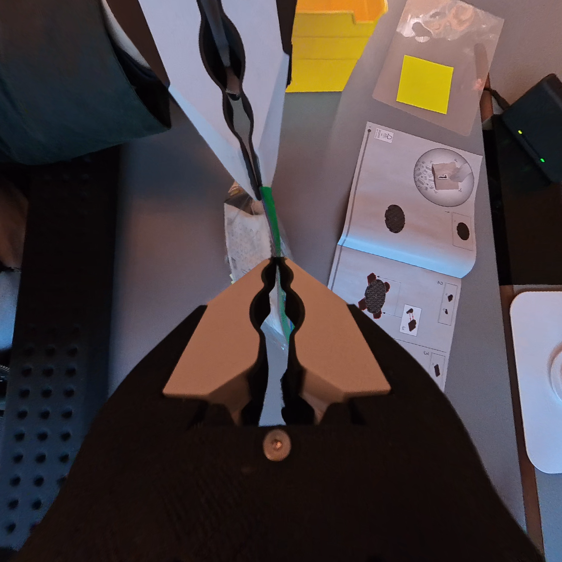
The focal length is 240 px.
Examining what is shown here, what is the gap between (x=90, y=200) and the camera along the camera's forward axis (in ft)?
0.908

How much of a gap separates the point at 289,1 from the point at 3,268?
1.403 ft

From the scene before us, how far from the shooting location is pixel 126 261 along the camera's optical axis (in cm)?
29.2

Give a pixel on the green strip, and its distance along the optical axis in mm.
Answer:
(270, 212), 134 mm

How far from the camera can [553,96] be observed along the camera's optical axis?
294 millimetres

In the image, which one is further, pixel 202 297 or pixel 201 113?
pixel 202 297

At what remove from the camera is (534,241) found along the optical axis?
1.094 ft

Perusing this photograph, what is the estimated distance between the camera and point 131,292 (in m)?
0.288

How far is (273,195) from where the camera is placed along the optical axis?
31.5 cm

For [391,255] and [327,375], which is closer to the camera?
[327,375]

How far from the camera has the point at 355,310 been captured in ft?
0.306

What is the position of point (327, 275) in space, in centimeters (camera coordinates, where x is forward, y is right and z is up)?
(30.9, 6.1, 0.7)

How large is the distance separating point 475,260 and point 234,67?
33.9cm

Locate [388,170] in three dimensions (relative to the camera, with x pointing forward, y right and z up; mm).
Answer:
(330, 150, 155)

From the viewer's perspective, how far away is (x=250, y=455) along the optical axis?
0.159ft

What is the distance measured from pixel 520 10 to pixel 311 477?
687mm

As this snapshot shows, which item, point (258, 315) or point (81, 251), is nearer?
point (258, 315)

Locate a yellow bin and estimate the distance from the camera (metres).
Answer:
(328, 45), 0.269 metres

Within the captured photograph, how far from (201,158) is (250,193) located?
23.4cm

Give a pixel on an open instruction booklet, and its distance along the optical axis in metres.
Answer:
[404, 243], 0.305 metres
